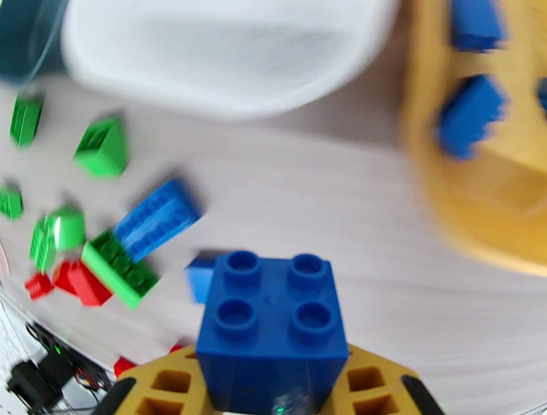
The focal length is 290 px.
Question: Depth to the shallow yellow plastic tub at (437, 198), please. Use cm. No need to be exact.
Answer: 9 cm

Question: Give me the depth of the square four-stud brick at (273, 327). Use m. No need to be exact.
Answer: 0.05 m

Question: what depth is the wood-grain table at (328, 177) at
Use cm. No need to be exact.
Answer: 17 cm

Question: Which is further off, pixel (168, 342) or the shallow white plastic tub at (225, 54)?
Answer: pixel (168, 342)

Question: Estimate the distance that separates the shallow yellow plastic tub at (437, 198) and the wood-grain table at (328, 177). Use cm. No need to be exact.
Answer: 8 cm

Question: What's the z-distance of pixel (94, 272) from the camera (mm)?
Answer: 212 mm

